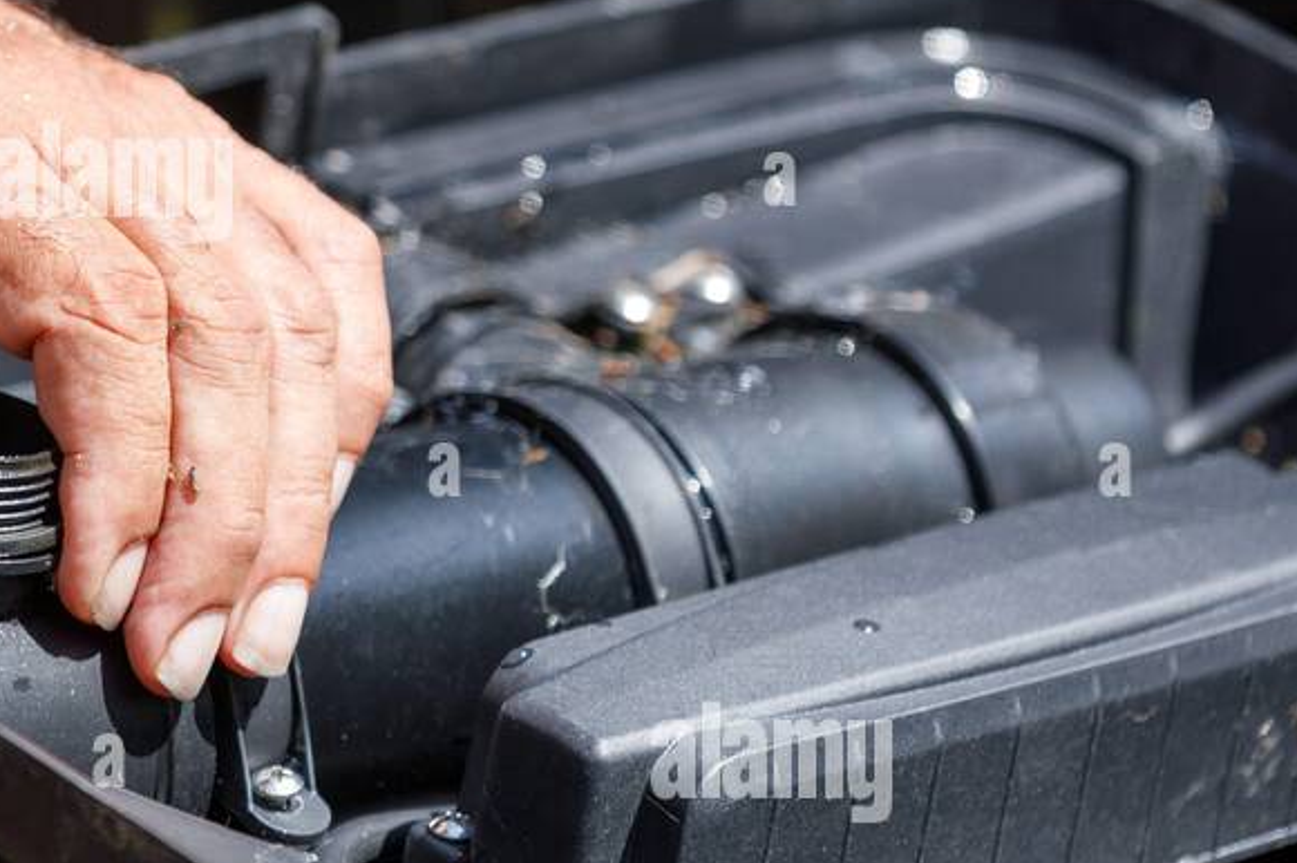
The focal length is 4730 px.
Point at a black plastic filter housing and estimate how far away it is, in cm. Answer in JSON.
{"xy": [665, 497], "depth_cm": 79.4}
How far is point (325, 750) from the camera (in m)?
0.778
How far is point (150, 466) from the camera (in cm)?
75.8
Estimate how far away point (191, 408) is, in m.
0.764
